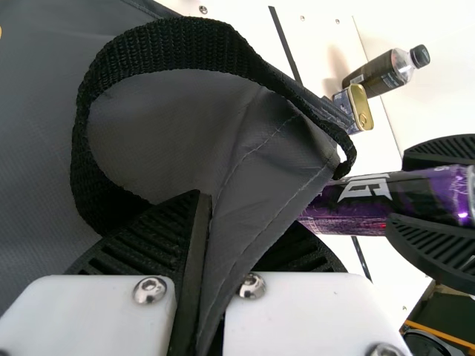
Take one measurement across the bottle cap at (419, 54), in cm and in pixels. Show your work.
True size ~ 4.1 cm
Endpoints: (416, 46), (424, 66)
Size in pixels = sqrt((424 - 416)**2 + (66 - 46)**2) = 22 px
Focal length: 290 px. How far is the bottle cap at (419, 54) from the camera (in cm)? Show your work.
Distance = focal length * true size / size in pixels = 290 * 4.1 / 22 = 54.0 cm
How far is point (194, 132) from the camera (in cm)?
32.5
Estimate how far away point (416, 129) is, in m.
0.725
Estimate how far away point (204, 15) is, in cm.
46.9
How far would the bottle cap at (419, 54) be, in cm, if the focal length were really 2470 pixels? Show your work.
Distance = focal length * true size / size in pixels = 2470 * 4.1 / 22 = 460.3 cm
